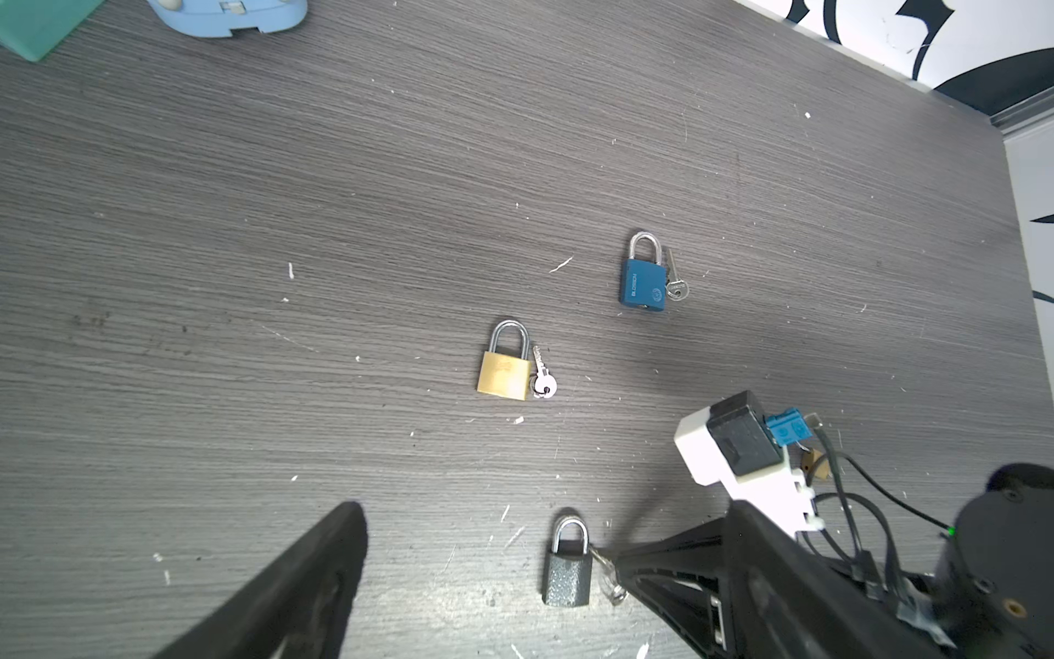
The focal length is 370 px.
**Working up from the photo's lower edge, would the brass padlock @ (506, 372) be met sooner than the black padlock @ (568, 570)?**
no

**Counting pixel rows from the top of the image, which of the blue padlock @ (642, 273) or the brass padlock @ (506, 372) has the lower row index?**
the blue padlock

